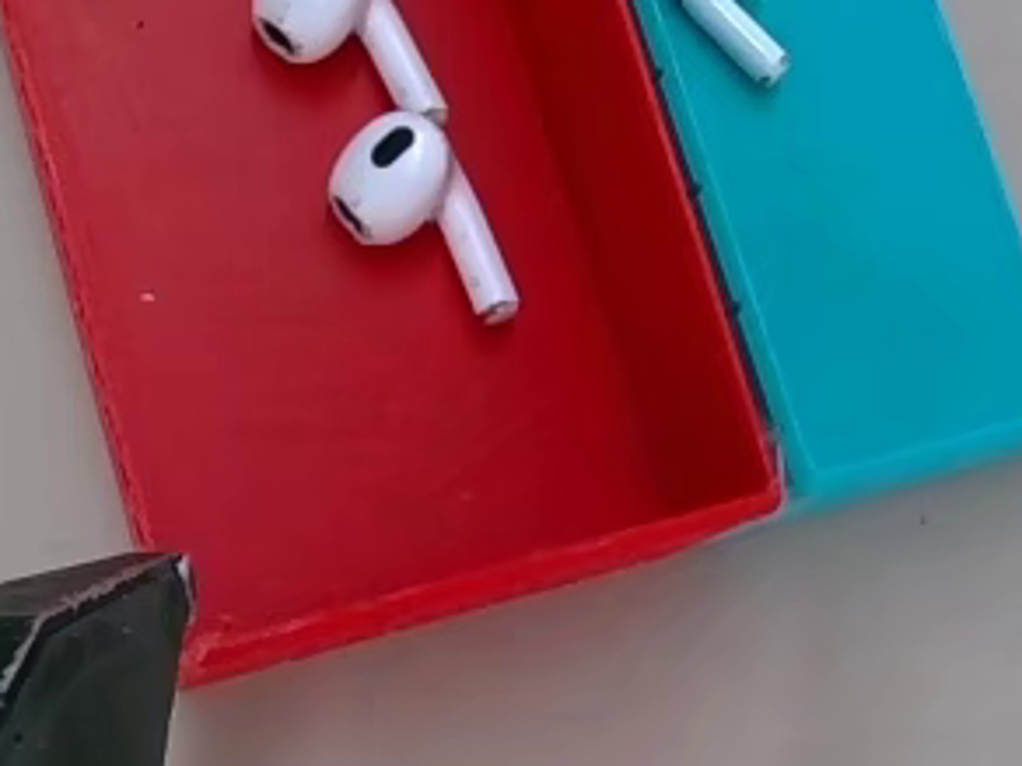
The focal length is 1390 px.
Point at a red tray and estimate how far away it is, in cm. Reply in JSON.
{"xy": [369, 463], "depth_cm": 18.4}
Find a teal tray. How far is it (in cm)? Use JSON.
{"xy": [887, 299], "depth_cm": 21.5}
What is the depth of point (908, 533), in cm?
20.7
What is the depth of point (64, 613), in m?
0.079
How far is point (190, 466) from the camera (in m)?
0.177
